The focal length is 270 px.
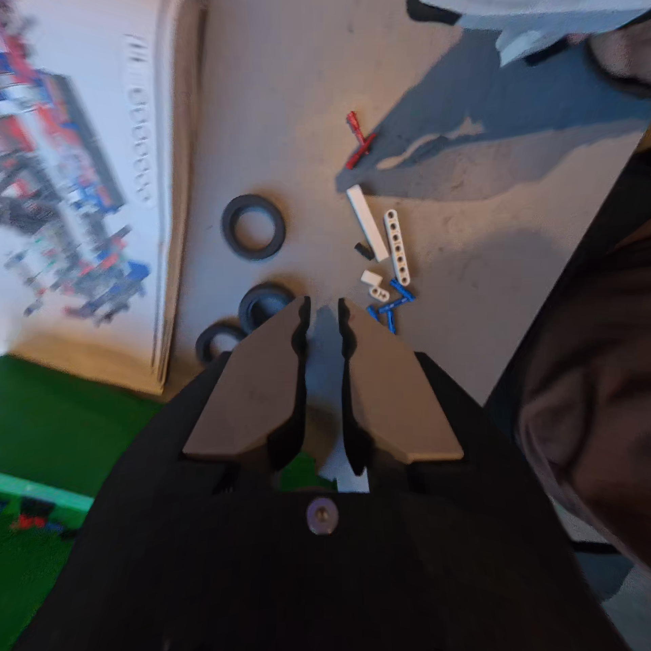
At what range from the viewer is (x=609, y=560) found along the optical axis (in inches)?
13.84

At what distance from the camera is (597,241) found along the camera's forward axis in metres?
0.294

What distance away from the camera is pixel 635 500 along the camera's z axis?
23.0 centimetres

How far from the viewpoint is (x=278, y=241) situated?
0.617 feet

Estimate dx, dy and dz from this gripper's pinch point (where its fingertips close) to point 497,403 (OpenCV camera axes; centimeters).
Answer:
(23.0, 12.0, 21.3)

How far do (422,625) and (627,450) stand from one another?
1.042ft

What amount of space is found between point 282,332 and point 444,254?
0.529ft

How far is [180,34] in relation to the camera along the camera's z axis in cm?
14.2

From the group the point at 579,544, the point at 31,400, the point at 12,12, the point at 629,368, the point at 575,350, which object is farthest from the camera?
the point at 579,544

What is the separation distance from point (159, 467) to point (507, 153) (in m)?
0.258

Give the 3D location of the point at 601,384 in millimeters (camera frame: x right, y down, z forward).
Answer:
(260, 56, 257)

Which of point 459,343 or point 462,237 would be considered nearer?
point 462,237

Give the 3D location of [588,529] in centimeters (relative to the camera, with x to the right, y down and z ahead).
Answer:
(36.1, 28.0, 37.5)

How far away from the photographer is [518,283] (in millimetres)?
219

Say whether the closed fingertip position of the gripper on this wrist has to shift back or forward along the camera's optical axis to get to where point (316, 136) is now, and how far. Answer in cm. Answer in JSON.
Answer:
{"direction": "forward", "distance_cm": 3.0}

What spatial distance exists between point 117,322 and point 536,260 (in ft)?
1.058

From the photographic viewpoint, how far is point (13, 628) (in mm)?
214

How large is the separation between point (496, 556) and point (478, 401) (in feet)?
0.775

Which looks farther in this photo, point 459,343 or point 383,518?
point 459,343

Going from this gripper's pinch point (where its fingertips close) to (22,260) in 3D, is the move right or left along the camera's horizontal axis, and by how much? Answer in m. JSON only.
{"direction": "left", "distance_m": 0.204}

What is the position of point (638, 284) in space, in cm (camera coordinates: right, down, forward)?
(30.3, -4.0, 26.4)

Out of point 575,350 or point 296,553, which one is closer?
point 296,553

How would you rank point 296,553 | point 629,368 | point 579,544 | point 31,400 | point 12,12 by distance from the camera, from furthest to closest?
point 579,544 → point 629,368 → point 31,400 → point 12,12 → point 296,553

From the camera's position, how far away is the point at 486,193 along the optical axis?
0.198 meters

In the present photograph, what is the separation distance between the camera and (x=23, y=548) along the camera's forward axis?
0.252 meters

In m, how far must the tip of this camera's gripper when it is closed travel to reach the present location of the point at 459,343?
0.143
